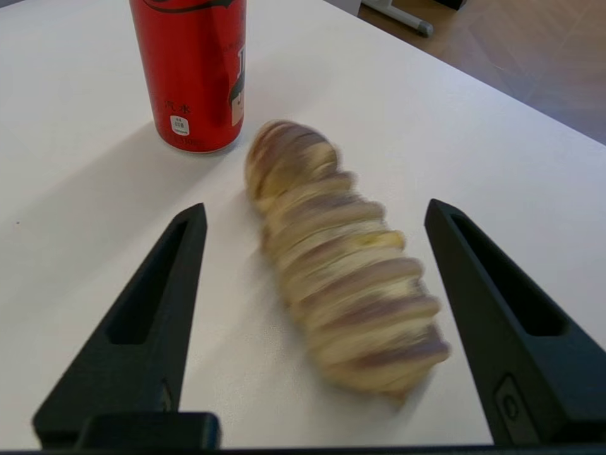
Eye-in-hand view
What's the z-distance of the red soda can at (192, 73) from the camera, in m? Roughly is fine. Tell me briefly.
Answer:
Measured from the camera, the red soda can at (192, 73) is 0.21 metres away.
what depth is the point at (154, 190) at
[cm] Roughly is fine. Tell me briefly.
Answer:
The point at (154, 190) is at a depth of 23 centimetres.
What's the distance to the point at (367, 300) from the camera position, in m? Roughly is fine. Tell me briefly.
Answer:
The point at (367, 300) is at a depth of 0.16 metres.
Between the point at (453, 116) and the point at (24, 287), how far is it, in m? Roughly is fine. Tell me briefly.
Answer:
From the point at (24, 287) to the point at (453, 116) it is 0.31 metres.
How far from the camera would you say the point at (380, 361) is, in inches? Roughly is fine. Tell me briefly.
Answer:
From the viewpoint of this photo, the point at (380, 361) is 6 inches away.
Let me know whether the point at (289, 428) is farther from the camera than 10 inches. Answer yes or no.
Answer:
No
